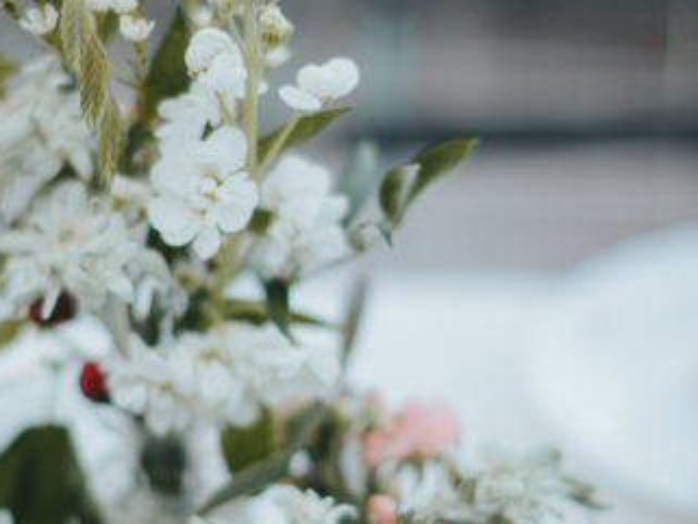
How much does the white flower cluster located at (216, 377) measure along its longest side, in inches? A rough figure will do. 3 inches
